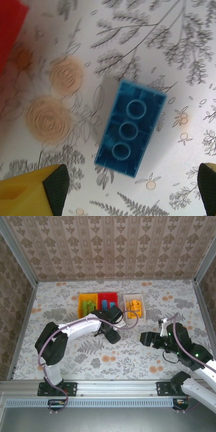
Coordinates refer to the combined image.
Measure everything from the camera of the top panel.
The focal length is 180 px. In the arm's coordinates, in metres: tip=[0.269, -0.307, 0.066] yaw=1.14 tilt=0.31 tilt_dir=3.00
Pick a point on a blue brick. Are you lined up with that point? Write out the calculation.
Blue brick: at (130, 127)
Spot straight below the gripper: (136, 150)
Gap right in the picture ~ -0.004 m
Gap up in the picture ~ 0.016 m
Picture right, in the arm's axes = (cos(yaw), sin(yaw)) = (cos(1.14), sin(1.14)) = (0.418, 0.909)
Picture up, in the arm's axes = (-sin(yaw), cos(yaw)) = (-0.909, 0.418)
Move = gap right * picture right + gap up * picture up = -0.004 * (0.418, 0.909) + 0.016 * (-0.909, 0.418) = (-0.016, 0.003) m
Goal = tip + move = (0.269, -0.307) + (-0.016, 0.003) = (0.253, -0.304) m
Distance to move = sqrt((-0.016)**2 + 0.003**2) = 0.016 m
Lined up (within 0.02 m)? 0.016 < 0.02, so yes
